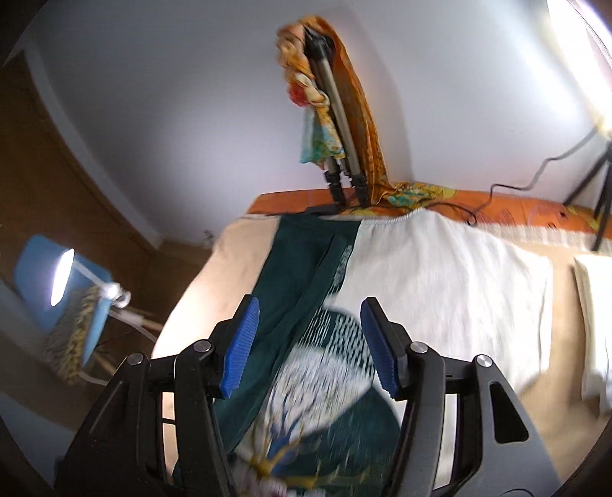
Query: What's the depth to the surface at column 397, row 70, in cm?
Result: Seen from the camera, the surface at column 397, row 70 lies at a depth of 24.2 cm.
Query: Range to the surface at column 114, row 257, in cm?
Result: Looking through the camera, the surface at column 114, row 257 is about 105.6 cm away.
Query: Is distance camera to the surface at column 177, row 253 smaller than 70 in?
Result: Yes.
